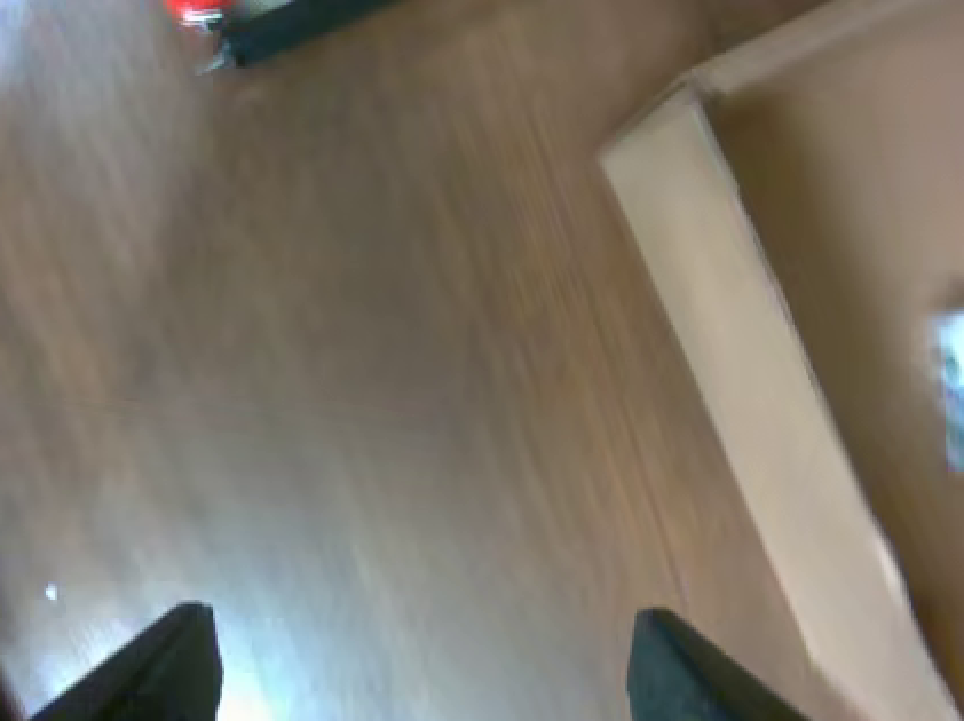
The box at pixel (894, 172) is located 9 inches from the end effector's fingertips.
